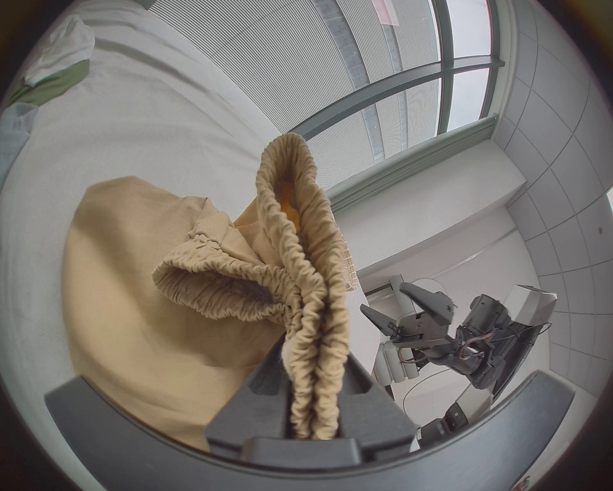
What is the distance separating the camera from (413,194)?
1695mm

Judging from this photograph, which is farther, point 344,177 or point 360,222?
point 360,222

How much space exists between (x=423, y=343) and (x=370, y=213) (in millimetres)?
1894

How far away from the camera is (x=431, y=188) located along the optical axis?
1.61 metres

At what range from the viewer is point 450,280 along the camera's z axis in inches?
75.56

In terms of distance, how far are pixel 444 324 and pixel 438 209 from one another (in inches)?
80.24

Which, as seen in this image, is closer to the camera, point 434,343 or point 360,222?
point 434,343

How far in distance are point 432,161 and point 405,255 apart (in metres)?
1.21

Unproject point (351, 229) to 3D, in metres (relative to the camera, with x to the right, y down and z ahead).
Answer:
(0.548, -0.203, 1.961)

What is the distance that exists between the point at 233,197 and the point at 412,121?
180.6cm

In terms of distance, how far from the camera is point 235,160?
332 millimetres

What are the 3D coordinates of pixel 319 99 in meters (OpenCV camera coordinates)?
(0.098, -1.082, 0.970)

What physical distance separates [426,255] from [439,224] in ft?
2.13

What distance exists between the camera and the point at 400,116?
3.639 feet

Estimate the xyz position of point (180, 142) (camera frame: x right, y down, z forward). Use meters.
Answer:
(-0.205, -0.168, 0.201)

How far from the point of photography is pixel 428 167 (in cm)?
163.2

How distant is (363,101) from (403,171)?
3.201 feet

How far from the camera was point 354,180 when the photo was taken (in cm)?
161.9

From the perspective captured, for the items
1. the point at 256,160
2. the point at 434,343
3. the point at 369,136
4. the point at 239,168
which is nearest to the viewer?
the point at 434,343

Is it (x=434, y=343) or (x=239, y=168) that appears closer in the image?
(x=434, y=343)

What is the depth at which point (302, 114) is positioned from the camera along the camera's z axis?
3.474 feet

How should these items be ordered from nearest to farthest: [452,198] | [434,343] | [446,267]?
1. [434,343]
2. [452,198]
3. [446,267]

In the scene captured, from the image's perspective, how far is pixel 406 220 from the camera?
1.71 metres
